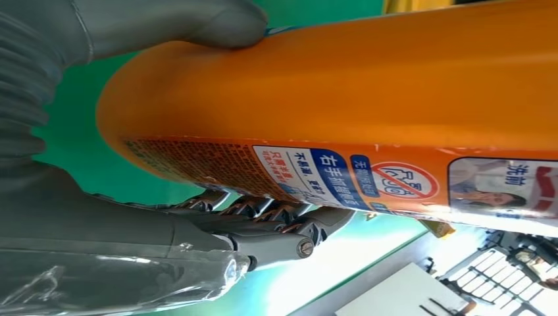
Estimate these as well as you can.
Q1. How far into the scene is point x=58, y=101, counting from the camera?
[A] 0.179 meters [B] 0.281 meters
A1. A

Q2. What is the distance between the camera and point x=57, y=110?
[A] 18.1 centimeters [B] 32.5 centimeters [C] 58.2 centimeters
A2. A

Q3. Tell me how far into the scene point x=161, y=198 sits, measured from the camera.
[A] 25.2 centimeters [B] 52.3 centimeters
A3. A

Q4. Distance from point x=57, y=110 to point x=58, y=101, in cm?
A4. 0.6 centimeters

